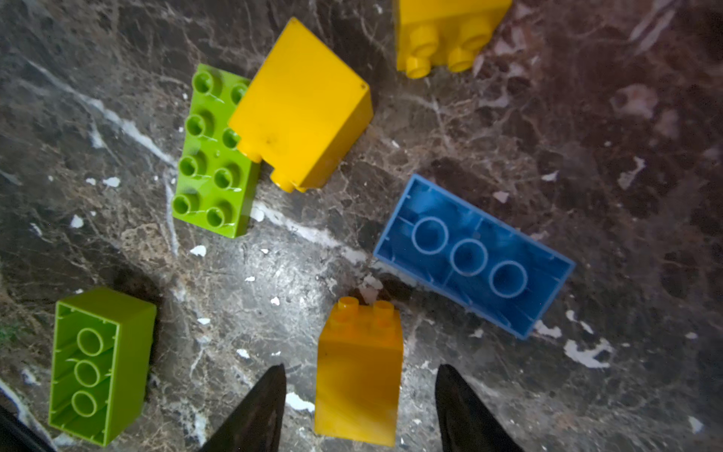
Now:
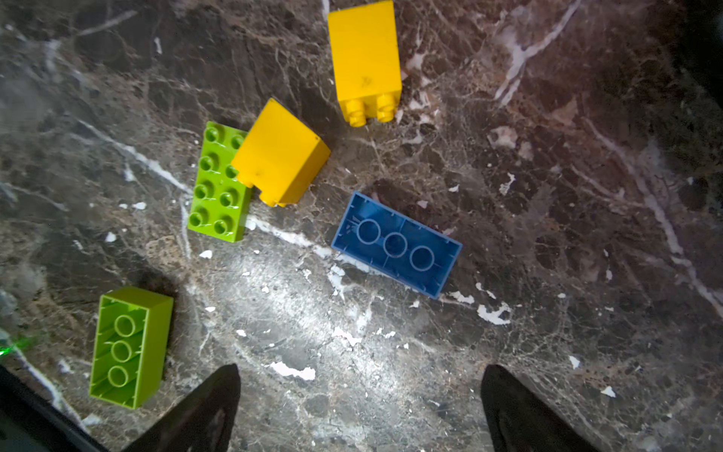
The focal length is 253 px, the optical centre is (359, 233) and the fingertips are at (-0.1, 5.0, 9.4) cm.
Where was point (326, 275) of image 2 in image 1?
[357, 287]
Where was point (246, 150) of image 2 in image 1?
[251, 103]
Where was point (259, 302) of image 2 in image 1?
[266, 317]
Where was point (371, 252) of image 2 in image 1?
[427, 263]
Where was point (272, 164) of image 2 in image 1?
[291, 127]
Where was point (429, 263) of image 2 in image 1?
[518, 286]
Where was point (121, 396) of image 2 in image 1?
[88, 428]
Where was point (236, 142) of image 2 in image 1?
[238, 95]
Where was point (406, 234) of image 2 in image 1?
[486, 243]
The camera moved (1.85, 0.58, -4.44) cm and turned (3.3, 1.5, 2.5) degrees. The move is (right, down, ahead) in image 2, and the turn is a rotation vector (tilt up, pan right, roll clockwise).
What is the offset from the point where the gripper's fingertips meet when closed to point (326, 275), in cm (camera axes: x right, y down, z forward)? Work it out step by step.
Match in image 1: (357, 287)
Lens distortion: small
Without the rotation = (357, 287) rotated by (-3.3, -1.5, -2.5) degrees = (353, 303)
Disparity in y = 303 - 275 = 28 px
Pixels from centre = 303 - 233 = 70 px
Depth = (focal length * move down - pixels from centre * move ahead) / disparity = (253 * 0.58 - 70 * (-4.44)) / 28 = (146.74 - (-310.8)) / 28 = 457.54 / 28 = 16.3 cm
Right of the camera ≈ -2.1 cm
Down from the camera ≈ 2.5 cm
Offset = (right, down, depth) - fingertips = (-2.1, 2.5, 16.3) - (-0.1, 5.0, 9.4) = (-2.0, -2.5, 6.9) cm
Would the fingertips close on that exact spot? no
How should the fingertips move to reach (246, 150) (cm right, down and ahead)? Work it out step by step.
Match in image 1: (251, 103)
Lens distortion: small
Without the rotation = (251, 103) rotated by (-3.3, -1.5, -2.5) degrees = (241, 124)
Disparity in y = 124 - 150 = -26 px
Pixels from centre = 124 - 233 = -109 px
Depth = (focal length * move down - pixels from centre * move ahead) / disparity = (253 * 0.58 - (-109) * (-4.44)) / (-26) = (146.74 - 483.96) / (-26) = -337.22 / (-26) = 13.0 cm
Right of the camera ≈ -5.8 cm
Down from the camera ≈ -4.0 cm
Offset = (right, down, depth) - fingertips = (-5.8, -4.0, 13.0) - (-0.1, 5.0, 9.4) = (-5.7, -9.0, 3.6) cm
Would the fingertips close on that exact spot? no
